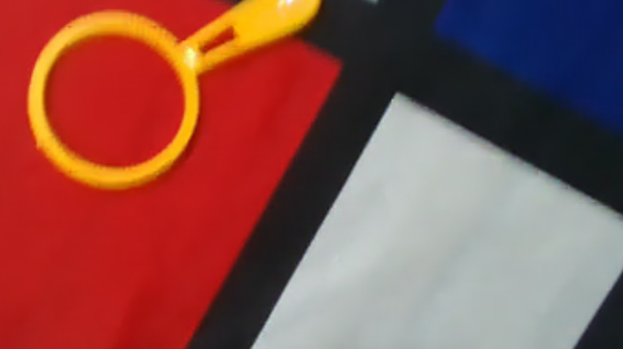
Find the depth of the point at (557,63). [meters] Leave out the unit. 0.29
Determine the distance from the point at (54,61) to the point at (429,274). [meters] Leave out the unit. 0.15
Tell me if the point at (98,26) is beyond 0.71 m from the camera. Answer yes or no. No
